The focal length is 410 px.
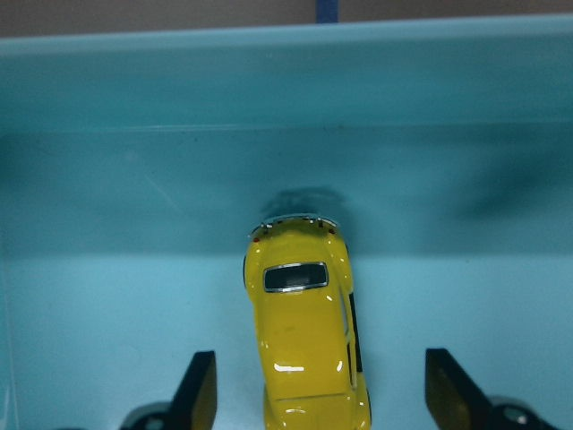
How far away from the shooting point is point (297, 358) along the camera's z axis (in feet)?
0.541

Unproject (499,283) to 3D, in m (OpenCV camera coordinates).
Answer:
(0.096, 0.033, 0.191)

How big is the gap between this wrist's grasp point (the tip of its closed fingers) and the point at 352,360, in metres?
0.017

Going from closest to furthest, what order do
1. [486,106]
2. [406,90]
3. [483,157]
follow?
[406,90]
[486,106]
[483,157]

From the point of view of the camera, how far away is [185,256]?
202 millimetres

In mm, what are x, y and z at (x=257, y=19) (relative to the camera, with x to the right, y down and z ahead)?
(-16, -89, 191)

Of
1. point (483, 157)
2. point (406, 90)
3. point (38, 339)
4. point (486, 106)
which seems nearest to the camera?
point (406, 90)

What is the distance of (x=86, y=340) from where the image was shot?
209 mm

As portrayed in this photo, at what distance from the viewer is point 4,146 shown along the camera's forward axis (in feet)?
0.670

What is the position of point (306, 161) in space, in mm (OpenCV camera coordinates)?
(7, -24, 193)

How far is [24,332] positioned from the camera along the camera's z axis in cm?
21.2

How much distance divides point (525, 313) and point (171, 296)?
0.168m

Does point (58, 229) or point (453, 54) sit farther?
point (58, 229)

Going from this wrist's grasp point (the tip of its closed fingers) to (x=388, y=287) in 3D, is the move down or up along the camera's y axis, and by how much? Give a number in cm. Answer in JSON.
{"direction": "up", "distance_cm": 2.5}

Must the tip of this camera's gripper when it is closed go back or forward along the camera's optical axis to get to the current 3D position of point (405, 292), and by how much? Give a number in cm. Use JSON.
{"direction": "forward", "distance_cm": 3.5}

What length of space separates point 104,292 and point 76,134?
7.9 centimetres

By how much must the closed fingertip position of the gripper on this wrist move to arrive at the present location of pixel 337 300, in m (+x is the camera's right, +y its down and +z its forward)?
(0.008, -0.025, 0.005)

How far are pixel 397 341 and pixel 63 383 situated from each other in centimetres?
17.1

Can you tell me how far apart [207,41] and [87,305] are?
0.166 m

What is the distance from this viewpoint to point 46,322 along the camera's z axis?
0.689 feet

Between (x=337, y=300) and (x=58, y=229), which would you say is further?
(x=58, y=229)

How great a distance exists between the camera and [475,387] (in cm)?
12.0

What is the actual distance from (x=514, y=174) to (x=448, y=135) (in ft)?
0.112

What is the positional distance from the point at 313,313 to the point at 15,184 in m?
0.161

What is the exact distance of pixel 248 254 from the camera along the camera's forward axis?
0.176 meters

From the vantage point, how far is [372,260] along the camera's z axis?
0.639ft

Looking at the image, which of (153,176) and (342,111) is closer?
(342,111)
